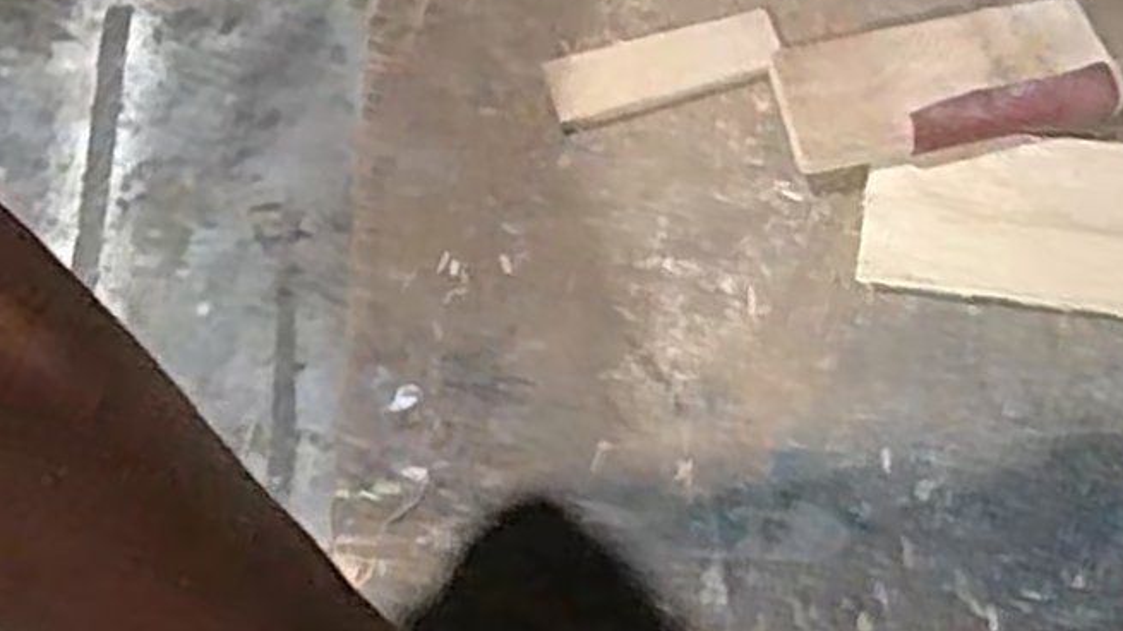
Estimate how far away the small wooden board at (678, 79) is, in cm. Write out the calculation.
Opposite edges: (549, 100), (780, 37)
Actual size ~ 11.6 cm
Size in pixels = sqrt((780 - 549)**2 + (100 - 37)**2) = 239 px
Focal length ~ 1340 px
Distance from the camera = focal length * actual size / size in pixels = 1340 * 11.6 / 239 = 65.0 cm
